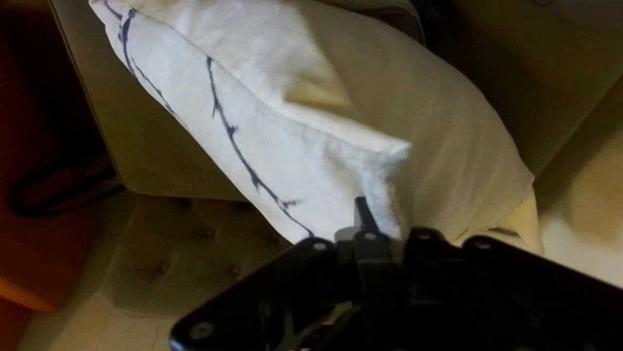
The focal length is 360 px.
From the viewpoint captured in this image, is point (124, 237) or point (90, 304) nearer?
point (124, 237)

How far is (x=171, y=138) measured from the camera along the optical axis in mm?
760

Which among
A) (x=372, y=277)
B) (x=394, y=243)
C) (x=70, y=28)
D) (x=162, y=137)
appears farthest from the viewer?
(x=162, y=137)

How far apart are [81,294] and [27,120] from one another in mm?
531

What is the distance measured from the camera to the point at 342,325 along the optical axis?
8.9cm

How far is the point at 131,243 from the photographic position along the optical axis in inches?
33.38

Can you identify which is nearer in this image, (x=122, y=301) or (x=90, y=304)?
(x=122, y=301)

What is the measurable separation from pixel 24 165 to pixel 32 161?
2.8 centimetres

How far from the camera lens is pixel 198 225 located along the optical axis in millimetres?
911

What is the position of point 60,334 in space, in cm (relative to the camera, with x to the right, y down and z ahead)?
(-71.6, 44.0, 101.0)

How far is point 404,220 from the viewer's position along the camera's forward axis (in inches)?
5.34

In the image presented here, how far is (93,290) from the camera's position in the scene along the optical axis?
1.073m

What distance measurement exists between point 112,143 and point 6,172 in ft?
0.795

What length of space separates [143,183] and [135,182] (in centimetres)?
2.2

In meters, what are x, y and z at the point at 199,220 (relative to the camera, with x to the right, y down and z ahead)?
(-0.296, 0.109, 0.922)

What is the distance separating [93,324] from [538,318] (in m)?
1.222

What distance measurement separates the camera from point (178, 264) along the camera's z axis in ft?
2.735

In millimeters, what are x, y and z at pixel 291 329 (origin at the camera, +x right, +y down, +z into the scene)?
(-7, 46, 108)

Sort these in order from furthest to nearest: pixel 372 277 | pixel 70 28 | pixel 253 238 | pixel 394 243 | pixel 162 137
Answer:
1. pixel 253 238
2. pixel 162 137
3. pixel 70 28
4. pixel 394 243
5. pixel 372 277

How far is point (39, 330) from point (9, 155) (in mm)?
536

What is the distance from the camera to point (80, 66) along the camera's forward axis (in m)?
0.663

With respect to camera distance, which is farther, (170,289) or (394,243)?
(170,289)

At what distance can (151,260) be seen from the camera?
0.827m
